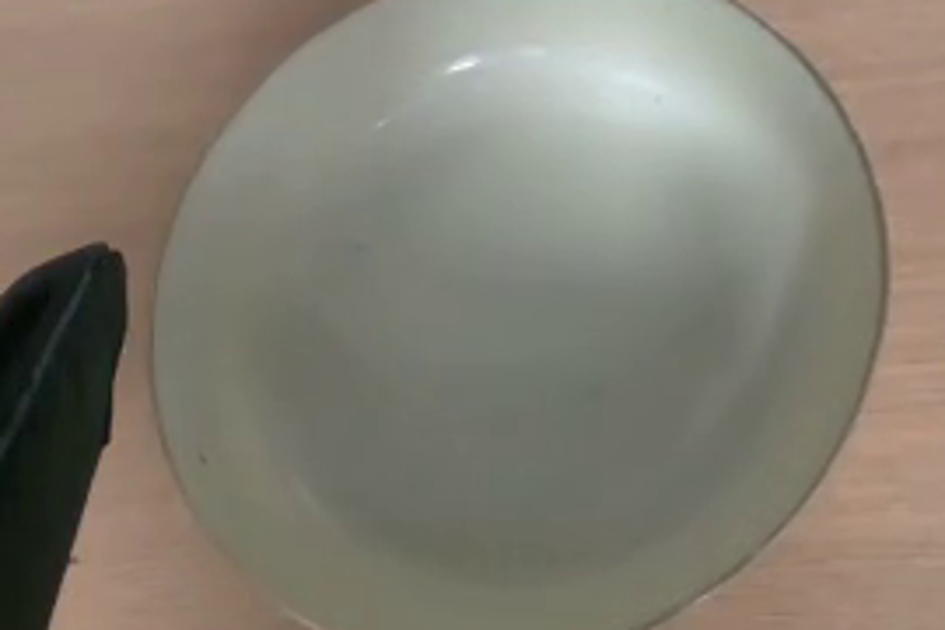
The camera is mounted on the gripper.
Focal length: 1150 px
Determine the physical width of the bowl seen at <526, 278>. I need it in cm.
14.1 centimetres.
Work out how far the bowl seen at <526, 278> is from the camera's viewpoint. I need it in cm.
23.0 centimetres.
